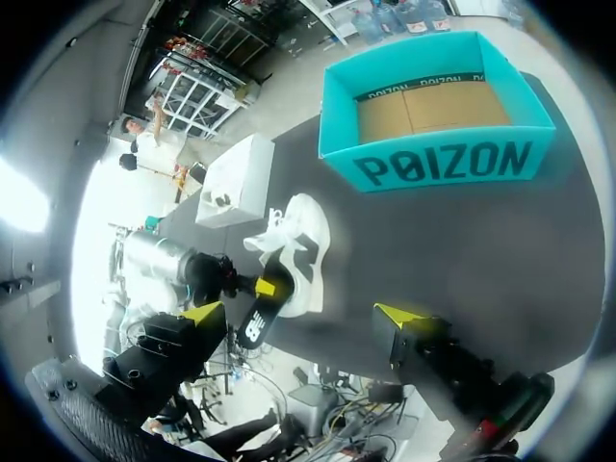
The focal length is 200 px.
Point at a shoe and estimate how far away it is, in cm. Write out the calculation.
Position in the image: (302, 231)
Opposite edges: (278, 218), (323, 307)
Span in pixels = √((323 − 278)² + (307 − 218)²) = 100 px
Actual span ≈ 22.4 cm
Depth = focal length × actual span ÷ span in pixels = 200 × 22.4 ÷ 100 = 44.8 cm
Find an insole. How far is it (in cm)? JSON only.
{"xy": [258, 322], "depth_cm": 35.1}
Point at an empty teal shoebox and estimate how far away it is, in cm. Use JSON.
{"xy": [437, 165], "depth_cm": 25.8}
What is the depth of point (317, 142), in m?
0.555
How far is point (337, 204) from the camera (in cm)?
46.8
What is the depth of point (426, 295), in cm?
29.9
